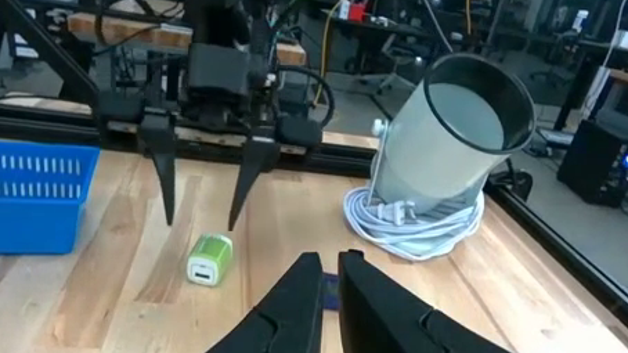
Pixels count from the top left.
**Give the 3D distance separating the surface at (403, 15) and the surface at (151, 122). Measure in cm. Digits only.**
406.8

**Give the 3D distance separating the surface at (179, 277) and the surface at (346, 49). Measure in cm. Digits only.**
391.0

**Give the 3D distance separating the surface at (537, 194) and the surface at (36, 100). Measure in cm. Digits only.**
319.3

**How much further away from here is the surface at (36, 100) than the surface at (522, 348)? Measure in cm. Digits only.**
28.3

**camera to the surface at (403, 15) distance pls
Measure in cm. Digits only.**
407.7

